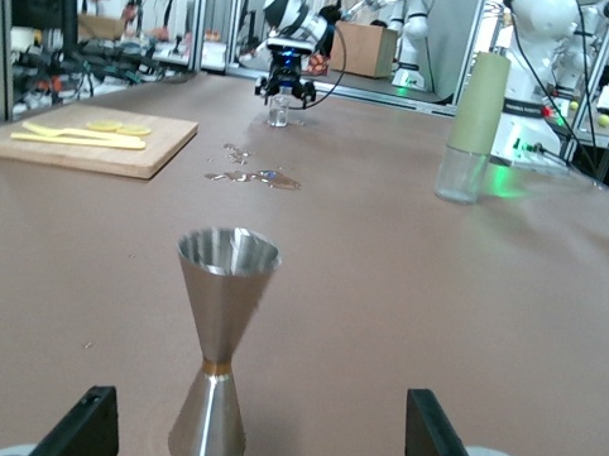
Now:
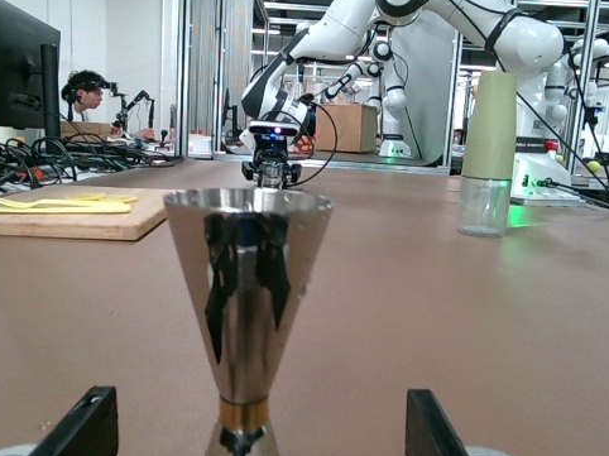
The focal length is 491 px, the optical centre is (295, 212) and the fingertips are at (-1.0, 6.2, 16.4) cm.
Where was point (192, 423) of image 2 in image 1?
[185, 354]
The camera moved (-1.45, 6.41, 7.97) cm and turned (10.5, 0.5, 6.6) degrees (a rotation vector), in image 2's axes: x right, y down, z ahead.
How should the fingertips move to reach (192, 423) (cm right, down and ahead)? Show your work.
Match in image 1: (185, 354)
Lens distortion: small
With the camera's turn undone = (185, 354) rotated by (-10.5, -0.5, -6.6) degrees = (196, 472)
Shift in y = 472 − 423 = 49 px
Pixels from centre = 472 − 212 = 260 px
Depth = (focal length × move down − pixels from centre × move ahead) / shift = (491 × 6.41 − 260 × 7.97) / 49 = (3147.31 − 2072.2) / 49 = 1075.11 / 49 = 21.9 cm
Right of the camera = (x − centre x) × depth / focal length = (192 − 295) × 21.9 / 491 = -4.6 cm
Down from the camera = (y − centre y) × depth / focal length = (423 − 212) × 21.9 / 491 = 9.4 cm
From the fingertips = (right, down, depth) − fingertips = (-4.6, 9.4, 21.9) − (-1.0, 6.2, 16.4) = (-3.6, 3.2, 5.5) cm
Between the fingers? no
